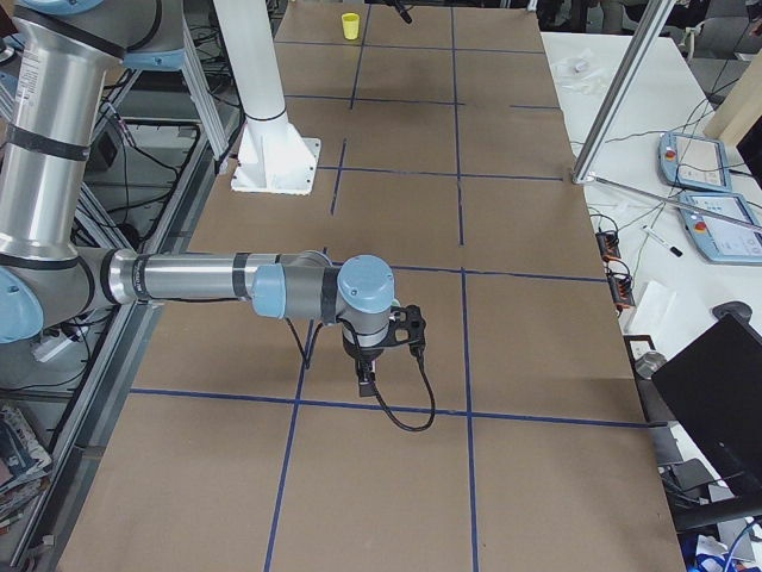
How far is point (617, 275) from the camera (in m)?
1.319
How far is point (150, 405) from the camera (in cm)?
101.8
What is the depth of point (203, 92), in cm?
125.7
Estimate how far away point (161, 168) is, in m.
2.542
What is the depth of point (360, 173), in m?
1.472
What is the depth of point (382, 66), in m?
1.862
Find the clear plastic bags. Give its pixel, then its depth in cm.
(579, 75), 195.4 cm
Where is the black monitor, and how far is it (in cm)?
(714, 383), 82.1 cm
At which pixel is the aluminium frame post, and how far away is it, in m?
(653, 20), 1.016 m
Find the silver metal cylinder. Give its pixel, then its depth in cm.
(645, 366), 108.2 cm
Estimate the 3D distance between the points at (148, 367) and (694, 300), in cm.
152.4
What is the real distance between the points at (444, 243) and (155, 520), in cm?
96.7
